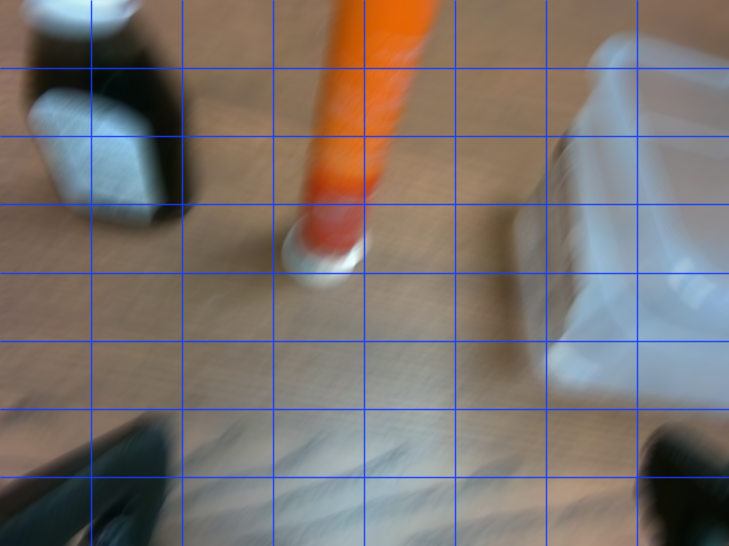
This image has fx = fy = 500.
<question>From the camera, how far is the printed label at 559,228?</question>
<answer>20.7 cm</answer>
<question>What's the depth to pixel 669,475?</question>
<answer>8.2 cm</answer>
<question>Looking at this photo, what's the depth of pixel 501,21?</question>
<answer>38.6 cm</answer>
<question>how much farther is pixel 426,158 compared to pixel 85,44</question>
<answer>13.3 cm</answer>
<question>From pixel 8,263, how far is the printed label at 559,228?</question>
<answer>22.4 cm</answer>
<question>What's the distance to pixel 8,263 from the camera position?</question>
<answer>20.4 cm</answer>
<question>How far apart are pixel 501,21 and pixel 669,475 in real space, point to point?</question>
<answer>39.0 cm</answer>
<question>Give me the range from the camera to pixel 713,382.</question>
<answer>19.4 cm</answer>
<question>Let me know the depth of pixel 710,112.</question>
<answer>21.7 cm</answer>
